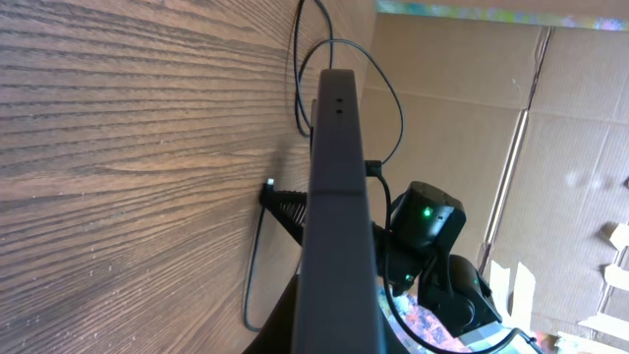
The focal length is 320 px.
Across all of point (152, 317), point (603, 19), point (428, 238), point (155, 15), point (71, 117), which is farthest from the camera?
point (603, 19)

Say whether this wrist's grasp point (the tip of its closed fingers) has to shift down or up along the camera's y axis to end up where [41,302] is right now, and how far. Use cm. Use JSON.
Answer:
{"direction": "down", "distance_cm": 3.1}

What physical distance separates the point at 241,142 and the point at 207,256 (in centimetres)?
11.8

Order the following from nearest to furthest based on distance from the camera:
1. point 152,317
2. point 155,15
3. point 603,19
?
point 155,15 → point 152,317 → point 603,19

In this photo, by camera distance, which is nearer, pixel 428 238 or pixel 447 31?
pixel 428 238

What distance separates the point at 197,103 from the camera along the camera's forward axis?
248 mm

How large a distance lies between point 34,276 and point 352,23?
2.204 feet

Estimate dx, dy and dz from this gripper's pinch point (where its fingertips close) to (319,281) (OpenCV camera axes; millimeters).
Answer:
(2, -13, -30)

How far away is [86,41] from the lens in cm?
15.9

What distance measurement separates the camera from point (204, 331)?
1.098 feet

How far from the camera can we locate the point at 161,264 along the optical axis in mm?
248

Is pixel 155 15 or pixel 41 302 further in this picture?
pixel 155 15

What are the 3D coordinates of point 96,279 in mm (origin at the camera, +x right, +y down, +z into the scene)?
(-134, 62, 193)

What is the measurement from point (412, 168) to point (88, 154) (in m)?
0.893

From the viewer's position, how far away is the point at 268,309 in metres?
0.523

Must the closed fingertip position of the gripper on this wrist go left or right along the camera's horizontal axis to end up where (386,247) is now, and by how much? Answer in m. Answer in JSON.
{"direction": "right", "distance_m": 0.083}

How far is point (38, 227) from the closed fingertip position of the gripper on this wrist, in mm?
147

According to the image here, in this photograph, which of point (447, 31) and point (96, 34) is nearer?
point (96, 34)

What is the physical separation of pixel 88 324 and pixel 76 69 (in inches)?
5.93

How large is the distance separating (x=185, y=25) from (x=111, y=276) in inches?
6.90

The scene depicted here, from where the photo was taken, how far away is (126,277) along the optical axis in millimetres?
215

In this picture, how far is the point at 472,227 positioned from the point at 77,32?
992mm

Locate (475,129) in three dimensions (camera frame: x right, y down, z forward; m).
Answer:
(0.454, -0.138, 0.903)

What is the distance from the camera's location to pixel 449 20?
0.898 meters

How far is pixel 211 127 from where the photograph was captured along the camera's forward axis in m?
0.274

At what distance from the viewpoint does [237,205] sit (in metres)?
0.346

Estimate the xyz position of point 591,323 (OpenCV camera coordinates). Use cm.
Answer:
(76.0, 40.0, 87.1)
